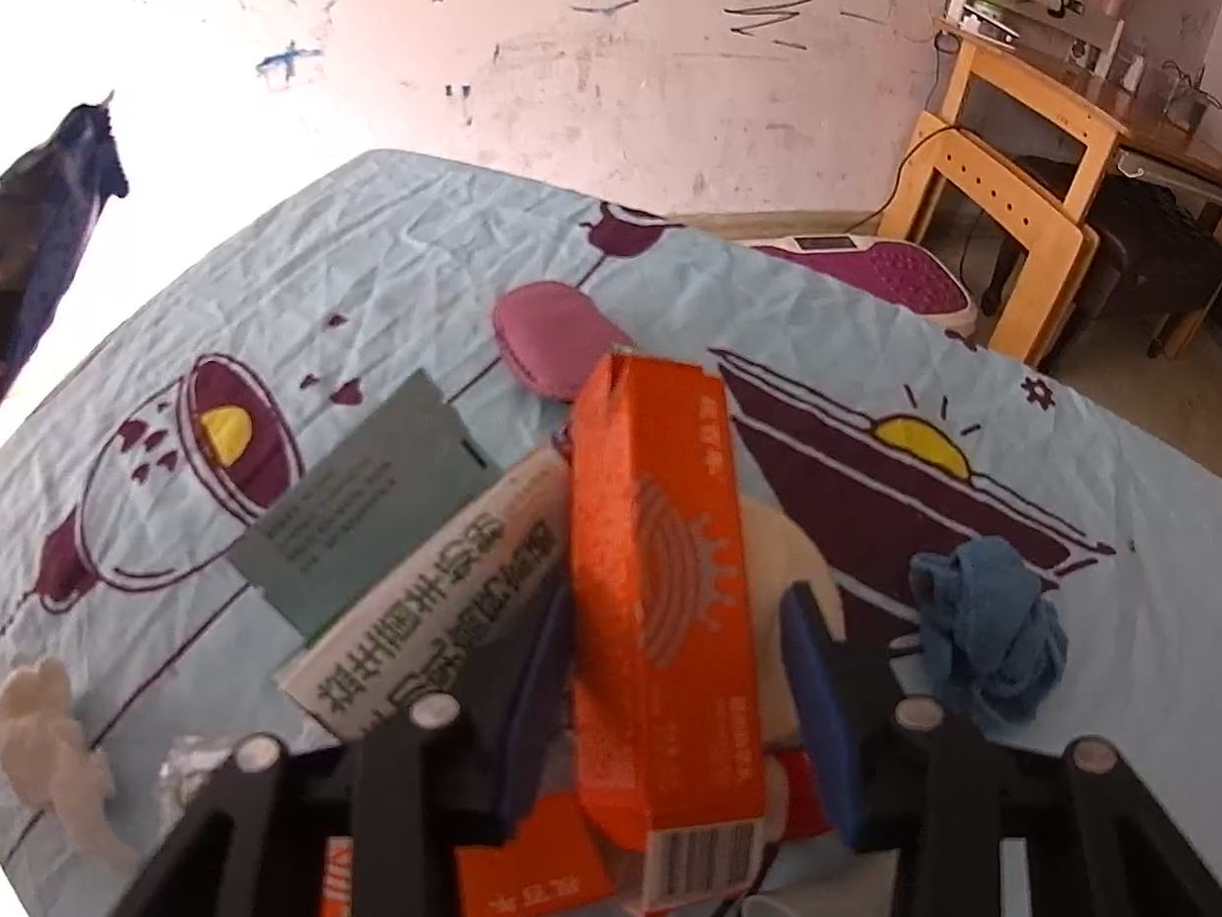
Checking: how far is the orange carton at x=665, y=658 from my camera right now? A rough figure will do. 10 cm
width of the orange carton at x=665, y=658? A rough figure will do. 3 cm
